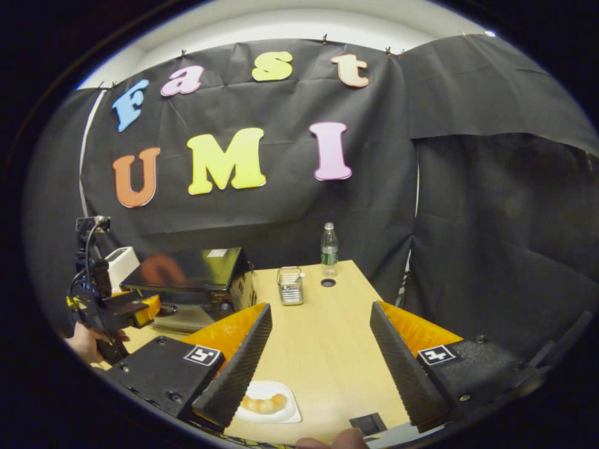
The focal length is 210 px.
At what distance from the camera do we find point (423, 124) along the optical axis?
719mm

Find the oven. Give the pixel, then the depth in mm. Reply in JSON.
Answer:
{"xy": [187, 275], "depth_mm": 417}

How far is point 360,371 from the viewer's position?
0.971 feet

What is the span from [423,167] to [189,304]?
110.2 centimetres

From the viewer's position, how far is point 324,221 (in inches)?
35.38

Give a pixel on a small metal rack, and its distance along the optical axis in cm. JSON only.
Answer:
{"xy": [291, 285], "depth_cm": 57.5}

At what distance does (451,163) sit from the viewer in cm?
63.0

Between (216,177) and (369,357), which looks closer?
(369,357)

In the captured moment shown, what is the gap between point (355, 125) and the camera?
0.810m

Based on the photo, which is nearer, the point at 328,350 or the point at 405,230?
the point at 328,350

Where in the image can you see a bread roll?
[264, 405]

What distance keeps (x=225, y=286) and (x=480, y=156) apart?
93.5 centimetres

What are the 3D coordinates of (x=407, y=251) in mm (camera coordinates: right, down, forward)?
(599, 172, 997)

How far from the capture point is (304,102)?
78.1cm

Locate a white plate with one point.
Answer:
[287,413]

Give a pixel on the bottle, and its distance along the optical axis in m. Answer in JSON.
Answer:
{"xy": [329, 246], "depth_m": 0.694}

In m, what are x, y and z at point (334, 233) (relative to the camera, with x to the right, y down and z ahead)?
(0.122, 0.036, 0.701)

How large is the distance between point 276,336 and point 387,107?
1.206 meters

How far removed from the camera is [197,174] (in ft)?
2.605

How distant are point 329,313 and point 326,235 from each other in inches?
12.11

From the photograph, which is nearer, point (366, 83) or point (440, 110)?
point (440, 110)

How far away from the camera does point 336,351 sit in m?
0.369
